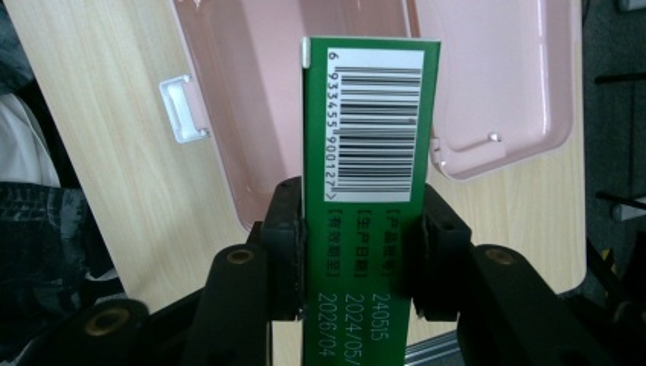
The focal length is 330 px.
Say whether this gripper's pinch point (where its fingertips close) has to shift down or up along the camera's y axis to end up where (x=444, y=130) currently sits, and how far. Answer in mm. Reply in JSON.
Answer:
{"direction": "up", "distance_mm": 52}

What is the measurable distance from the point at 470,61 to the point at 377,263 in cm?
26.9

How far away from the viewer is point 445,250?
7.5 cm

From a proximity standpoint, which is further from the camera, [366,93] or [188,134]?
[188,134]

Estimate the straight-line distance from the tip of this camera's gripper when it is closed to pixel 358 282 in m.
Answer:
0.03

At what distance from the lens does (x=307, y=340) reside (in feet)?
0.29

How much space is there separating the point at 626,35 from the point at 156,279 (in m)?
1.56

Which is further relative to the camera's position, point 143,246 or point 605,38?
point 605,38

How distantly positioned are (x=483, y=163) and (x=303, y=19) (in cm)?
22.9

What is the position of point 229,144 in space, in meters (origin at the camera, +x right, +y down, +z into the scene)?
(-0.100, -0.041, 0.355)

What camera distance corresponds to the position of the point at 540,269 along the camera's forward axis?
0.47m

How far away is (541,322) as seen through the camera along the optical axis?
0.05 metres

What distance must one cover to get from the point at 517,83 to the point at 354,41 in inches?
11.97

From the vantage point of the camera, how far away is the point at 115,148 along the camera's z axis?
33.6 centimetres

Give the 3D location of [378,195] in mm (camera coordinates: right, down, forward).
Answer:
(13, 3, 79)

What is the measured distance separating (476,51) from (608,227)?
4.669 ft

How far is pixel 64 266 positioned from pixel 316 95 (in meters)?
0.48

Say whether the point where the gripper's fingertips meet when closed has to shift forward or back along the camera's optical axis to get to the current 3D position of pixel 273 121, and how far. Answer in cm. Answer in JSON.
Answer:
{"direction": "forward", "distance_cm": 24.5}

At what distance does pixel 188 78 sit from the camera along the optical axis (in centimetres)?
22.0

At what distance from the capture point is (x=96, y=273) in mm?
428

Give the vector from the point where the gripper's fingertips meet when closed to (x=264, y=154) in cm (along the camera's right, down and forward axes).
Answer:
(-7.3, -3.7, 25.2)

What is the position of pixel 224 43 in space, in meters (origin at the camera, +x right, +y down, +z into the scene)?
(-0.099, -0.141, 0.334)

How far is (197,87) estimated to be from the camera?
0.724 ft

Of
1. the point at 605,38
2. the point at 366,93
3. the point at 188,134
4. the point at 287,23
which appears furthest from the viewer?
the point at 605,38

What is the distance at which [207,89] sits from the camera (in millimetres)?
340

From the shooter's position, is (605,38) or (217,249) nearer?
(217,249)

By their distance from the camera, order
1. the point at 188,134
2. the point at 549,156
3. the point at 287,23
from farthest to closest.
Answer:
the point at 549,156 > the point at 287,23 > the point at 188,134
